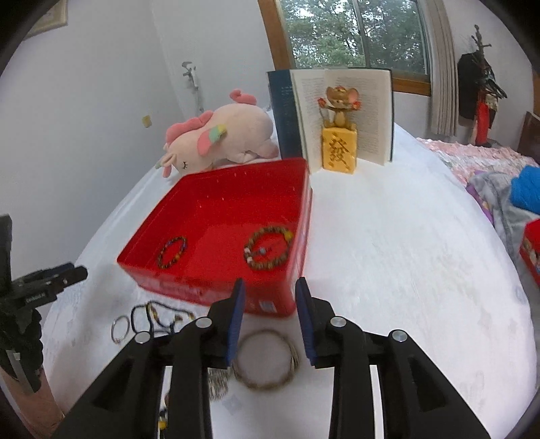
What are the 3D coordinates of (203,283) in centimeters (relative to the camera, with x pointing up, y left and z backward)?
(-5.1, 6.3, -18.7)

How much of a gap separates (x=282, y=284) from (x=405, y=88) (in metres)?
2.12

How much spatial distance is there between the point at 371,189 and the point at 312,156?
130 mm

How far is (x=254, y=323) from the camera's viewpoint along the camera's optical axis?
208mm

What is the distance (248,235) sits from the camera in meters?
0.31

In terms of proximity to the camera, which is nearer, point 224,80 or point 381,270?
point 381,270

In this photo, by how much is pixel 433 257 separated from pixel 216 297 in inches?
10.49

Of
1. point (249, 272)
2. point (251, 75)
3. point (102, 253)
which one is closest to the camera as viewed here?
point (249, 272)

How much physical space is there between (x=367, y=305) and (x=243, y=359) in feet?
0.46

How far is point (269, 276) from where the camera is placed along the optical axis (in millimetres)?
247

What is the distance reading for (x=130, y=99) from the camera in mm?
1052

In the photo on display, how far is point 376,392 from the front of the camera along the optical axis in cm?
12.4

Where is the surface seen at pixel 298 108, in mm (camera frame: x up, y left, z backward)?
(211, -49, -313)

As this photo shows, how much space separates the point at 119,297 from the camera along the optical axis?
27.3 cm

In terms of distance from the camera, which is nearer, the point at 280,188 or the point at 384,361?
the point at 384,361

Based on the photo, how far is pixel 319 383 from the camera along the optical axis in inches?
5.77

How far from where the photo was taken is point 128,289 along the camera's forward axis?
28.1cm
